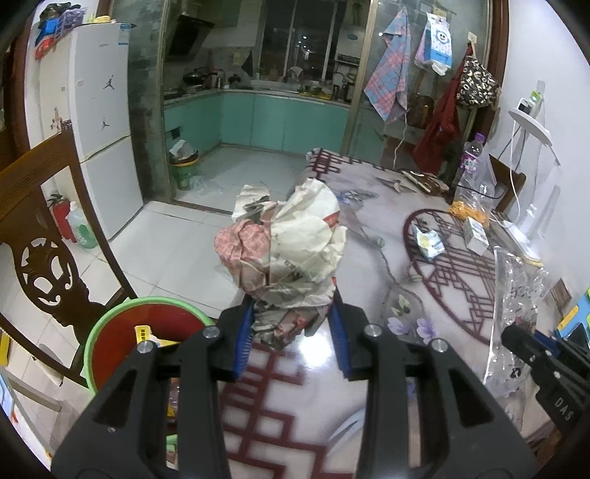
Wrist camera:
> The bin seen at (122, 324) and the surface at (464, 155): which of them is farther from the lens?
surface at (464, 155)
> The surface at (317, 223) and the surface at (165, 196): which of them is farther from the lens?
surface at (165, 196)
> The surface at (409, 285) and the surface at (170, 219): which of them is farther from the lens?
surface at (170, 219)
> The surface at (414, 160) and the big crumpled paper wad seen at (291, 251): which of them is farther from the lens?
surface at (414, 160)
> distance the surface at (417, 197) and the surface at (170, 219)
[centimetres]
154.1
